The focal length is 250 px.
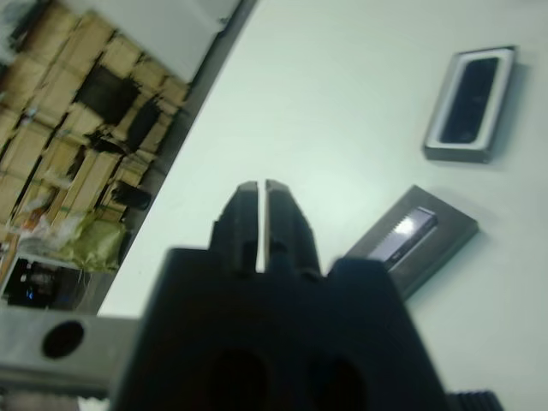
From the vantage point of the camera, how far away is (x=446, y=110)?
8.77 inches

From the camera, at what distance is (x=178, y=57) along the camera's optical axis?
2.762m

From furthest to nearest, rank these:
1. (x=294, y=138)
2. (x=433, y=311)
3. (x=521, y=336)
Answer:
1. (x=294, y=138)
2. (x=433, y=311)
3. (x=521, y=336)

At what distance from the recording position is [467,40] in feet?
0.825

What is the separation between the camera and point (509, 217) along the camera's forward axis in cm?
18.4

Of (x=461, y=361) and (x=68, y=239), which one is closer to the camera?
(x=461, y=361)

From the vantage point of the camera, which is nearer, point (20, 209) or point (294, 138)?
point (294, 138)

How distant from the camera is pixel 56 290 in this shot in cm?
355.6

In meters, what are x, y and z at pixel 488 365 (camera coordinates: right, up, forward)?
(0.154, -0.106, 0.163)

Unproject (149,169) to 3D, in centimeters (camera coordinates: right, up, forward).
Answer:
(-130.2, 43.6, 300.7)

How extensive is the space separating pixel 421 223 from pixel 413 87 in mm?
167

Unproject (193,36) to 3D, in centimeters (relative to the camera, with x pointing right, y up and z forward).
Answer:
(-70.1, 184.1, 272.4)

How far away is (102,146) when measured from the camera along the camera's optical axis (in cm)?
247.8

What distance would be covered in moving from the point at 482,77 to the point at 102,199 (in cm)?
324.6

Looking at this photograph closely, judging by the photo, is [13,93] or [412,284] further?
[13,93]

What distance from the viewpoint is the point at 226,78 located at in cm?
61.1

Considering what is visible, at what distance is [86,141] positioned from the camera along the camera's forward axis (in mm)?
2698

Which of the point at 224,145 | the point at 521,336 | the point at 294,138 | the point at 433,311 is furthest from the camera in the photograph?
the point at 224,145

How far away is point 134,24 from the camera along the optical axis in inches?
95.74

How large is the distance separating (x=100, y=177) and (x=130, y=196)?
1.570 feet

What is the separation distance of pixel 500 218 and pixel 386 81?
196 millimetres

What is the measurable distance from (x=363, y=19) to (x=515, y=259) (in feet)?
1.197

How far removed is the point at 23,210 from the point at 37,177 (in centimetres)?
38.6
